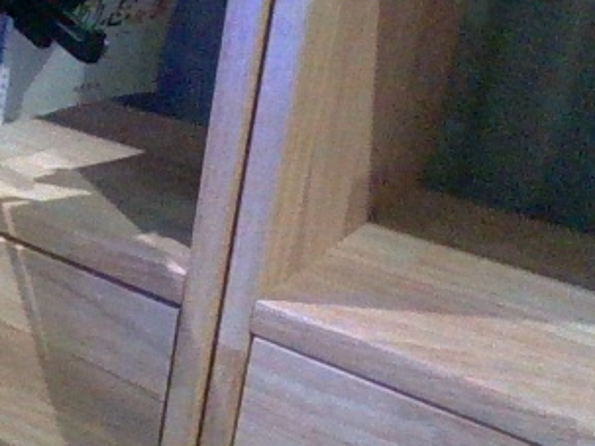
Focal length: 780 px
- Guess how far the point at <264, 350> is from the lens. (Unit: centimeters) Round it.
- 38 cm.
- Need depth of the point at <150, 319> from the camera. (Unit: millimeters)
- 408 mm.
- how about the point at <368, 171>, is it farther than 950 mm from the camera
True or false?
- False.
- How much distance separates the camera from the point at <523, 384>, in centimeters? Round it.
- 35 cm.
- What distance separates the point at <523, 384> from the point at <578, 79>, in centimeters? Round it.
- 38 cm.
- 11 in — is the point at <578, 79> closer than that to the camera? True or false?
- False.
